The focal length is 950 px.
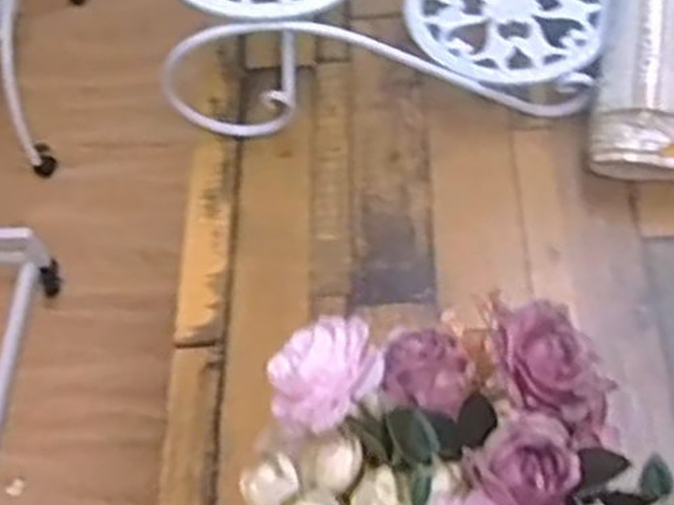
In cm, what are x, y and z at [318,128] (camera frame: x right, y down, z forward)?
(-2.0, -13.3, 102.0)

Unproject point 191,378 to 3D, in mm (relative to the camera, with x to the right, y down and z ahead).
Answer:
(-133, 115, 879)

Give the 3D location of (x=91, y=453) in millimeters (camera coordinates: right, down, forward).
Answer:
(-410, 334, 1620)

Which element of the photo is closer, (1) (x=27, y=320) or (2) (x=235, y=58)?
(2) (x=235, y=58)

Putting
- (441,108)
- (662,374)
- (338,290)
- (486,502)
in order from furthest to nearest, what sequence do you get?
1. (441,108)
2. (338,290)
3. (662,374)
4. (486,502)

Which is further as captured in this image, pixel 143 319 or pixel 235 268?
pixel 143 319

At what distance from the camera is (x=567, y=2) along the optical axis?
3.239 ft

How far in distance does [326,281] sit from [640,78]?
0.354 m

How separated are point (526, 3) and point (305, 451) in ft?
2.135

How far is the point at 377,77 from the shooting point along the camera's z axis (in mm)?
1049

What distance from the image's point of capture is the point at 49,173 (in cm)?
192.5

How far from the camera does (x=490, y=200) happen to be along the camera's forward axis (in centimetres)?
94.1

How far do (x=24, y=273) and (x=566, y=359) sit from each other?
1416 millimetres

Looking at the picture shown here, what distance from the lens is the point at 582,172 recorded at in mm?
955

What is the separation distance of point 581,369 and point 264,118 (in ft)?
2.009

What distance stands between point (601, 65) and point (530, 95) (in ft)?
0.276

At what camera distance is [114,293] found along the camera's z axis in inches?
70.68

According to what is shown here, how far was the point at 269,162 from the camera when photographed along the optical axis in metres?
0.997

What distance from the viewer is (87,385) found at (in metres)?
1.693

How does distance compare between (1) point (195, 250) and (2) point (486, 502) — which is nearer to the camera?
(2) point (486, 502)

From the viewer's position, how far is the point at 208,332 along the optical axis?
89.3 cm

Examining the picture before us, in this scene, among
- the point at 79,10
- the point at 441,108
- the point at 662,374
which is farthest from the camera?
the point at 79,10

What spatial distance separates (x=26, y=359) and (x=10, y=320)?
0.075 metres
